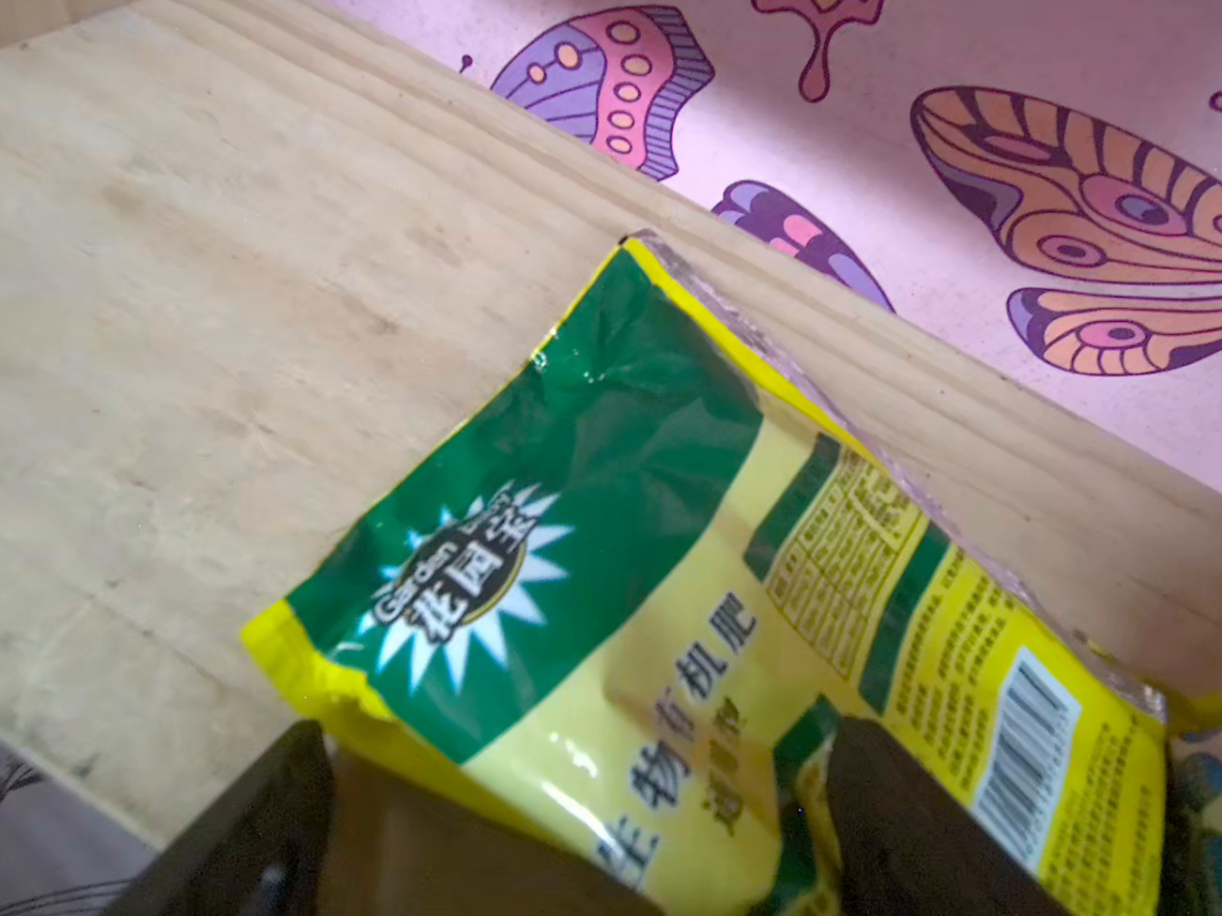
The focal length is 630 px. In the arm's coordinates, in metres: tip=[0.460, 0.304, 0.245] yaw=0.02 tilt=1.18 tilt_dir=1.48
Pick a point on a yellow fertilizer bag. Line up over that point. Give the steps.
Yellow fertilizer bag: pixel (598, 631)
Going straight down, the gripper lands at: (589, 759)
Gap right in the image ≈ -0.003 m
Gap up in the image ≈ 0.013 m
Image right, in the arm's axes = (cos(yaw), sin(yaw)) = (cos(0.02), sin(0.02)) = (1.000, 0.020)
Image up, in the arm's axes = (-sin(yaw), cos(yaw)) = (-0.020, 1.000)
Move = gap right · image right + gap up · image up = -0.003 · (1.000, 0.020) + 0.013 · (-0.020, 1.000) = (-0.003, 0.013) m
Goal = tip + move = (0.460, 0.304) + (-0.003, 0.013) = (0.457, 0.317) m
Length of the move = √((-0.003)² + 0.013²) = 0.013 m
Already lined up (within 0.02 m)? 0.013 < 0.02, so yes
